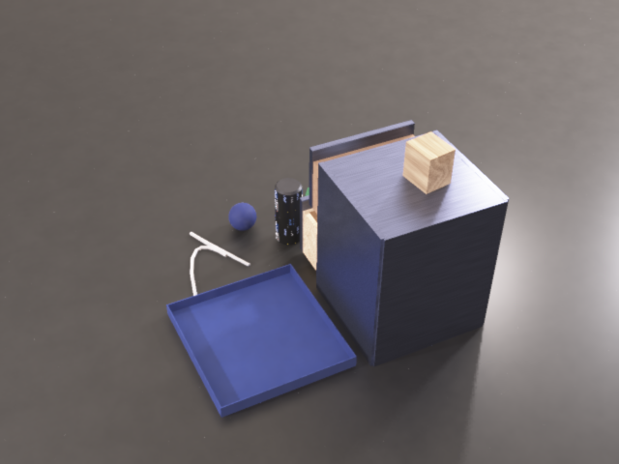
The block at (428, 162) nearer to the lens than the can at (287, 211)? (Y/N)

Y

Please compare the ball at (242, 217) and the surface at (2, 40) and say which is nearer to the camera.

the ball at (242, 217)

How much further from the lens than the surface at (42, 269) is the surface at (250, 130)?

approximately 0.37 m

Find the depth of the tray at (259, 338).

approximately 1.55 m

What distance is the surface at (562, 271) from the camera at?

approximately 1.69 m

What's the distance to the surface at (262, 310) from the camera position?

approximately 1.60 m

